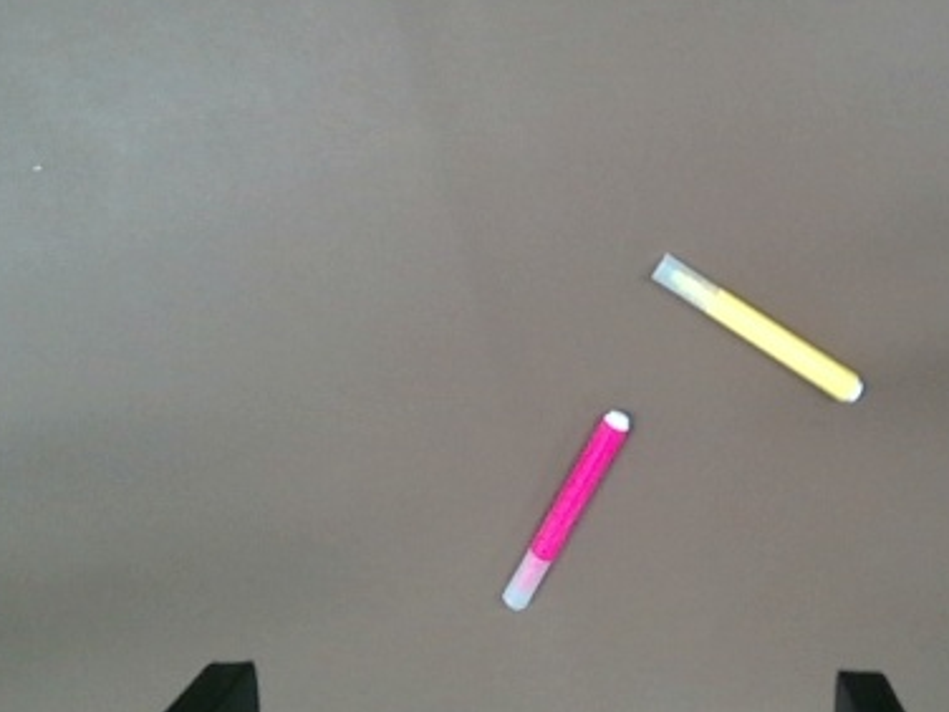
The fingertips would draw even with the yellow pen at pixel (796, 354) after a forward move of 0.373 meters.
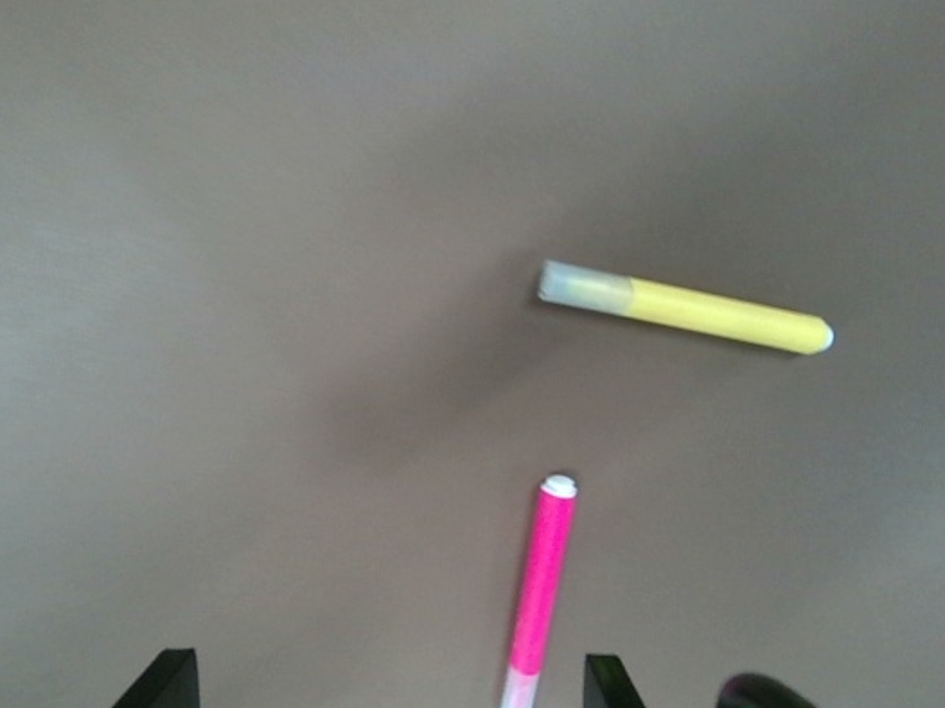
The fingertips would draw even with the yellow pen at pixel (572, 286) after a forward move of 0.125 meters.
